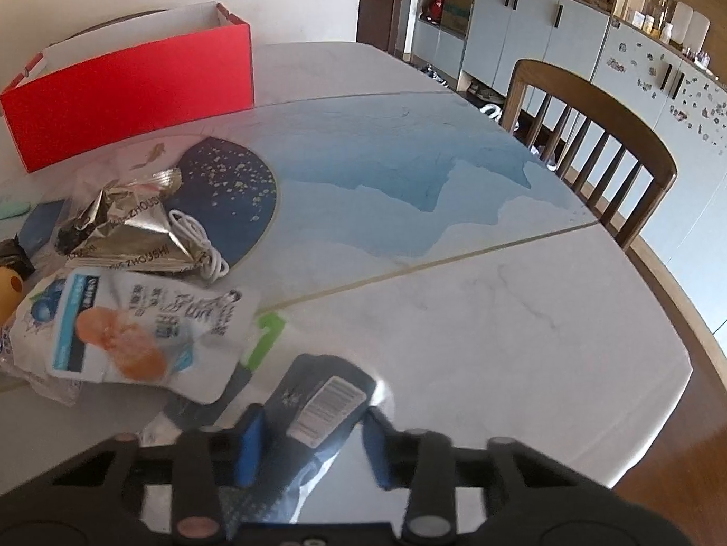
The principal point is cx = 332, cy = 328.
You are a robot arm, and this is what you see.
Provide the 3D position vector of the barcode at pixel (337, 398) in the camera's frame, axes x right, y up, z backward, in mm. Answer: (8, -28, -143)
